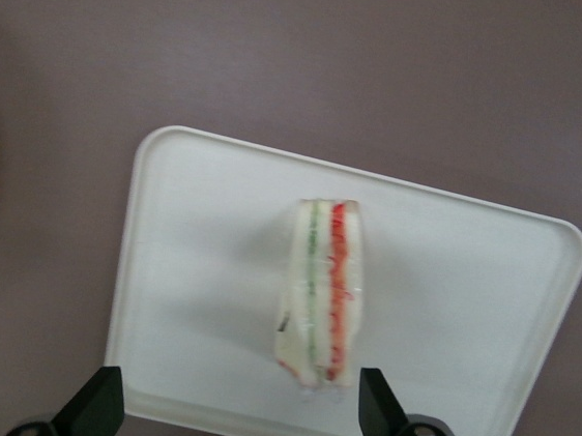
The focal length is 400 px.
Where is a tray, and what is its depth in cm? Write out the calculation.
Position in the image: (200, 302)
Edge pixels: (119, 262), (544, 362)
Size in the image = sqrt((544 - 119)^2 + (362 - 262)^2) = 437 px
Physical size: about 38.8 cm
Depth = focal length * physical size / size in the image = 400 * 38.8 / 437 = 35.5 cm
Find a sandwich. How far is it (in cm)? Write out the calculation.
Position in the image: (320, 291)
Edge pixels: (307, 386), (339, 201)
Size in the image = sqrt((339 - 307)^2 + (386 - 201)^2) = 188 px
Physical size: about 12.7 cm
Depth = focal length * physical size / size in the image = 400 * 12.7 / 188 = 27.0 cm
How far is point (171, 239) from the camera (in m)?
0.343
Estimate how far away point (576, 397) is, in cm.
36.8
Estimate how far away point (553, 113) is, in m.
0.313
